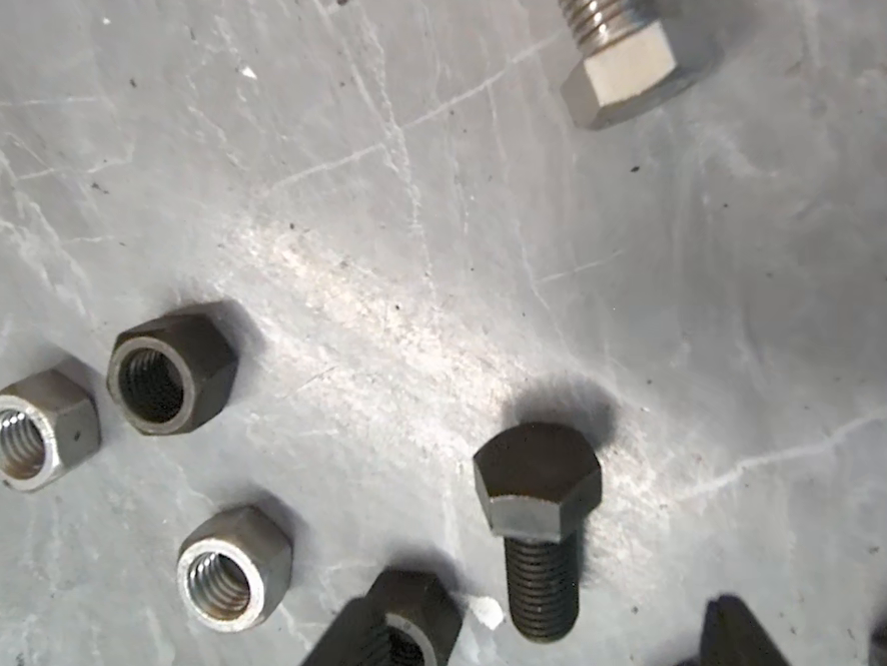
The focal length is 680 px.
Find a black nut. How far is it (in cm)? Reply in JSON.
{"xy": [174, 359], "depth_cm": 14.9}
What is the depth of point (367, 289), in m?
0.152
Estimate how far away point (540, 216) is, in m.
0.142
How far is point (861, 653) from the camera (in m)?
0.146
